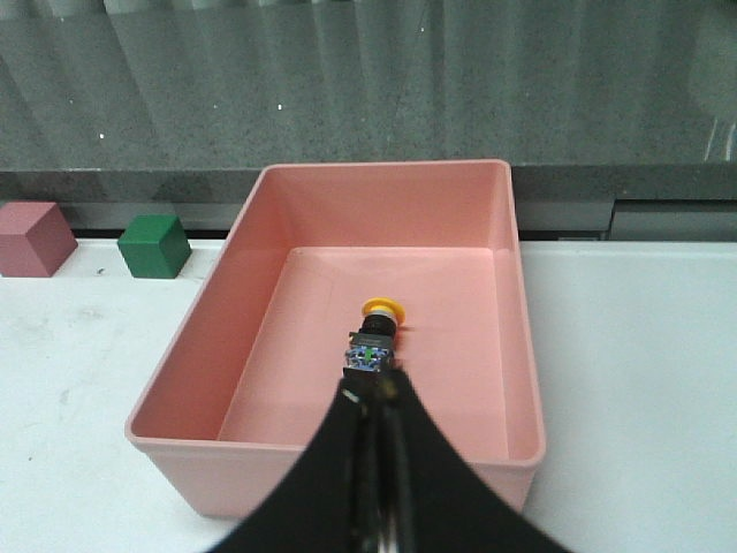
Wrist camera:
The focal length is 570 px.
pixel (644,389) depth (from camera) (mm)	442
distance pixel (644,389) to pixel (477,245) (mm)	209
depth reading for pixel (477,245) (mm)	585
pixel (453,490) camera range (mm)	73
pixel (453,490) ↔ pixel (387,286) distance (mm)	484
